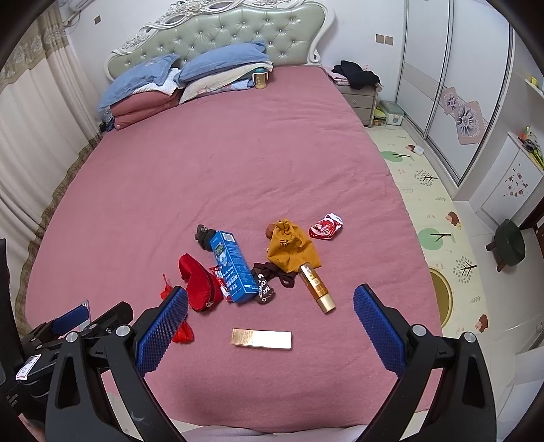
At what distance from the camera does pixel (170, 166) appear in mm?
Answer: 775 millimeters
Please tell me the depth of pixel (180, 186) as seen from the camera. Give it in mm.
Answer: 691 millimeters
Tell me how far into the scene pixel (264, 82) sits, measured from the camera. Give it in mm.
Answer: 1128 millimeters
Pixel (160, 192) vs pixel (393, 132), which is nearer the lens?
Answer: Pixel (160, 192)
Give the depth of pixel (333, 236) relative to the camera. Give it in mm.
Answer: 514 millimeters
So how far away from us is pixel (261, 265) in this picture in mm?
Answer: 481 millimeters
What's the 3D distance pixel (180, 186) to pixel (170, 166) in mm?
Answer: 165 millimeters
